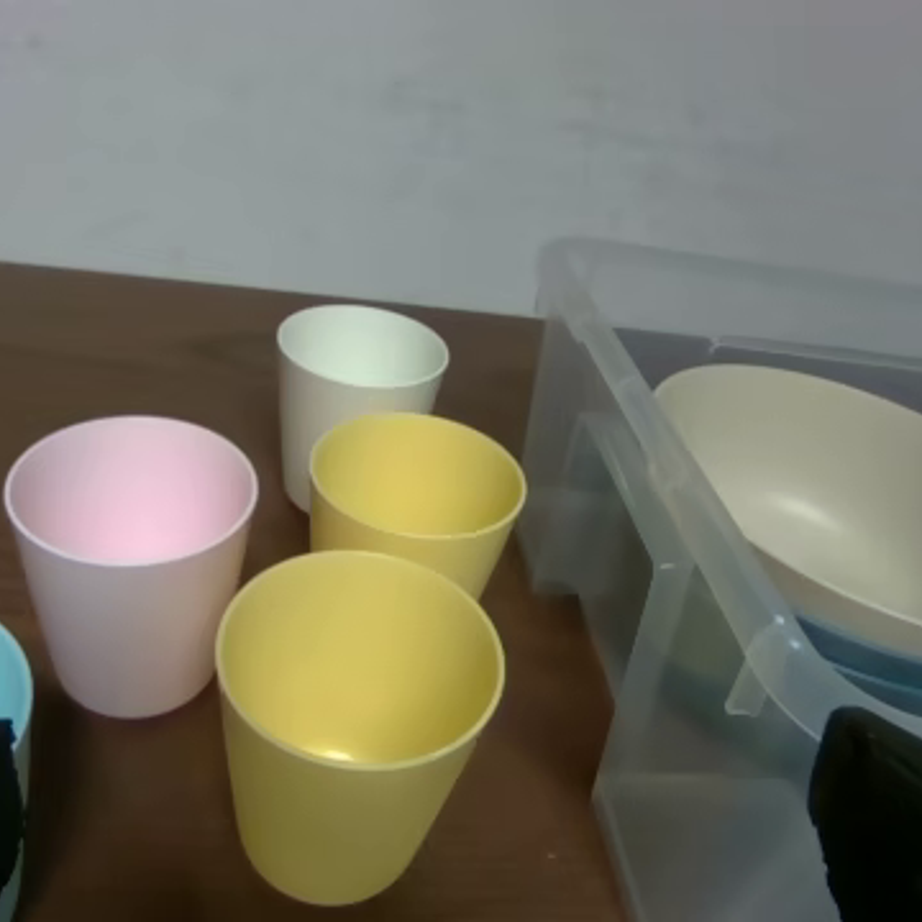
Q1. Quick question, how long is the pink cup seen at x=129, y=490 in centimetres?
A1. 10 cm

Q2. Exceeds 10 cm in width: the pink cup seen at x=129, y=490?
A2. no

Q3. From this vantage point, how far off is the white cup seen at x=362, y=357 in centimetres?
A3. 39 cm

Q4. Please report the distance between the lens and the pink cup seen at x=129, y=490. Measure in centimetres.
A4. 29 cm

